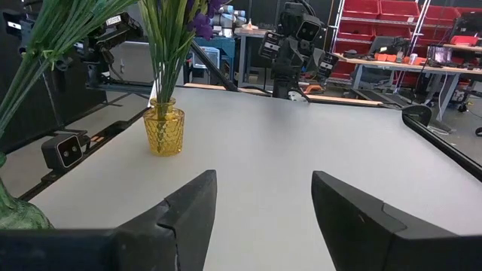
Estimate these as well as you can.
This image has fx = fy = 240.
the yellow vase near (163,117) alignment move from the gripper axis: 15.3 cm left, then 6.4 cm down
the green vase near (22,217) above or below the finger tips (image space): below
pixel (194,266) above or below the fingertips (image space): below
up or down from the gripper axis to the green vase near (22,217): down
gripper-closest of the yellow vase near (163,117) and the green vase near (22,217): the green vase
